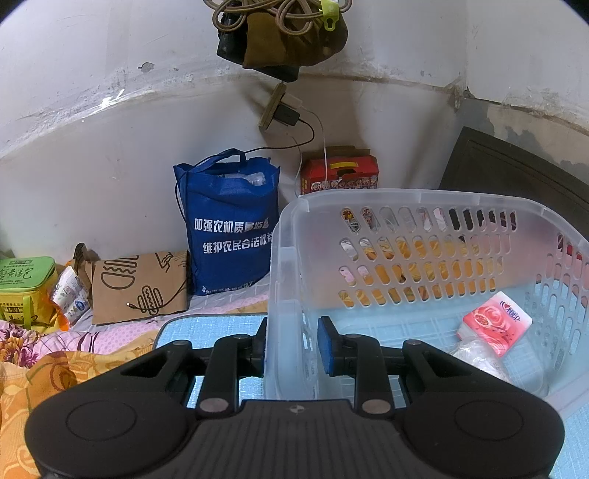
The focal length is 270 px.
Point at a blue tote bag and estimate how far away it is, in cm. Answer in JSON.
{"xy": [232, 217], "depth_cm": 64.9}
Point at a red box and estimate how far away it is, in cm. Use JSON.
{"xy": [359, 172], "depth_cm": 84.6}
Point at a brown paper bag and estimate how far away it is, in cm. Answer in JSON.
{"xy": [146, 285], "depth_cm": 70.5}
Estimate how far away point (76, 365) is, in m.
0.453
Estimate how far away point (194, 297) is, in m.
0.737
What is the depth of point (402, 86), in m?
0.763
